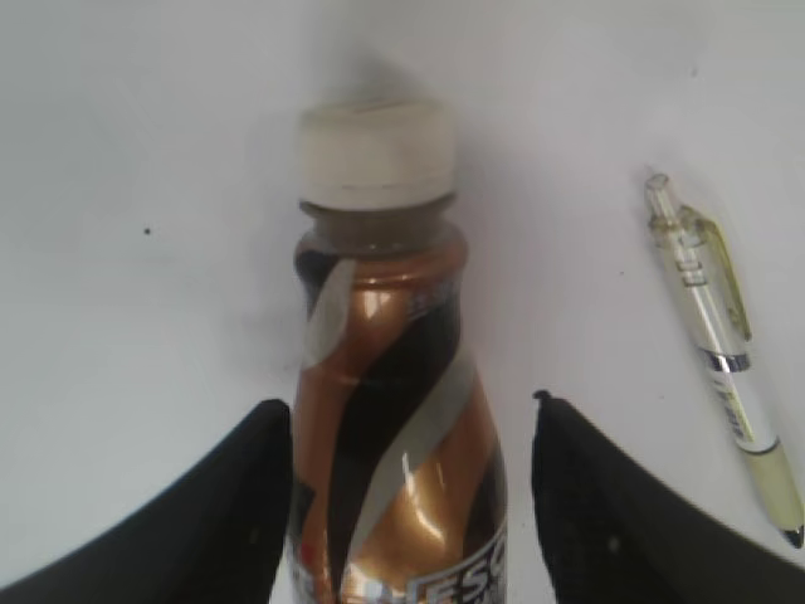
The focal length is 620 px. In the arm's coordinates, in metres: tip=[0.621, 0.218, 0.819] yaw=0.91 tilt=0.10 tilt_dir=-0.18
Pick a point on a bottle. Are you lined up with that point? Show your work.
Bottle: at (398, 506)
Where the gripper would land: (413, 424)
Gap right in the picture ≈ -0.003 m
Gap up in the picture ≈ -0.017 m
Picture right, in the arm's axes = (cos(yaw), sin(yaw)) = (cos(0.91), sin(0.91)) = (0.614, 0.790)
Picture up, in the arm's axes = (-sin(yaw), cos(yaw)) = (-0.790, 0.614)
Move = gap right × picture right + gap up × picture up = -0.003 × (0.614, 0.790) + (-0.017) × (-0.790, 0.614) = (0.012, -0.013) m
Target = tip + move = (0.621, 0.218) + (0.012, -0.013) = (0.633, 0.205) m
Distance to move = √(0.012² + (-0.013)²) = 0.018 m
Lined up (within 0.02 m)? 0.018 < 0.02, so yes
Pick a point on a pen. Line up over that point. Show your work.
Pen: at (688, 239)
Where the gripper would land: (413, 424)
Gap right in the picture ≈ 0.071 m
Gap up in the picture ≈ 0.022 m
Picture right, in the arm's axes = (cos(yaw), sin(yaw)) = (cos(0.91), sin(0.91)) = (0.614, 0.790)
Picture up, in the arm's axes = (-sin(yaw), cos(yaw)) = (-0.790, 0.614)
Move = gap right × picture right + gap up × picture up = 0.071 × (0.614, 0.790) + 0.022 × (-0.790, 0.614) = (0.026, 0.070) m
Target = tip + move = (0.621, 0.218) + (0.026, 0.070) = (0.647, 0.288) m
Distance to move = √(0.026² + 0.070²) = 0.075 m
Lined up to begin with (within 0.02 m)? 0.075 ≥ 0.02, so no
